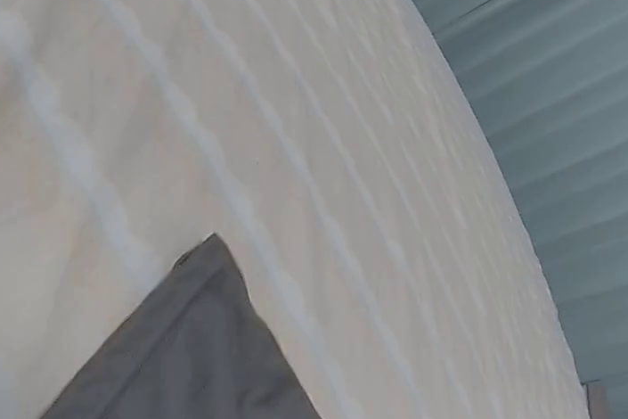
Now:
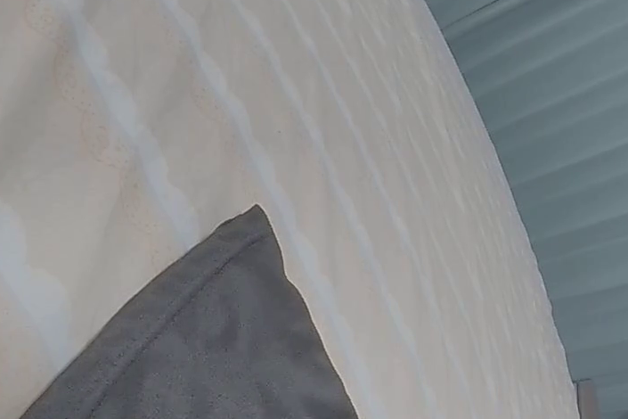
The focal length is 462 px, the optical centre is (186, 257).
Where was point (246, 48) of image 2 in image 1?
[219, 74]
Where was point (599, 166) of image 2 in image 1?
[601, 164]
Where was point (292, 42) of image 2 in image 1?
[272, 62]
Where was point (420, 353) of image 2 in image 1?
[419, 384]
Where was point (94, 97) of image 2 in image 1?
[43, 146]
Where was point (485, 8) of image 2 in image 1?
[478, 9]
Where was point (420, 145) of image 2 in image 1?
[415, 159]
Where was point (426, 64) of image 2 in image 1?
[418, 72]
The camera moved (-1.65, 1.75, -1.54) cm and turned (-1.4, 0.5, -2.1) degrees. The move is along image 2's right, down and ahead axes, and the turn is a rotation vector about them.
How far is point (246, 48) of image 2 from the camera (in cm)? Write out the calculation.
Match in image 1: (219, 74)
Lens distortion: too large to triangulate
Estimated depth ~ 28.0 cm
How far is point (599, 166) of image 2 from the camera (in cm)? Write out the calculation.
Match in image 1: (601, 164)
Lens distortion: too large to triangulate
Estimated depth ~ 104.1 cm
